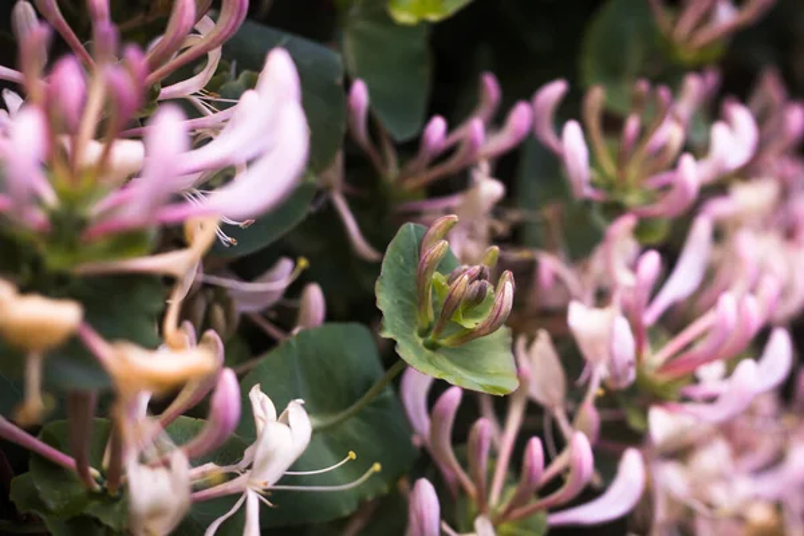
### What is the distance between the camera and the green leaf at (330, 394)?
27.8 cm.

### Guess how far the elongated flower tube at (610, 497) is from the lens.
28.8 cm.

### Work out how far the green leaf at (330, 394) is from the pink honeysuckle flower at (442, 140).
6.8 cm.

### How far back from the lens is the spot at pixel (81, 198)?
20.0 cm.

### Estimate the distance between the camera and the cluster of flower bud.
24.2 cm.

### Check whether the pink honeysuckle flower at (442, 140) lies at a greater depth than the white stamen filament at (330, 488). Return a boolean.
True

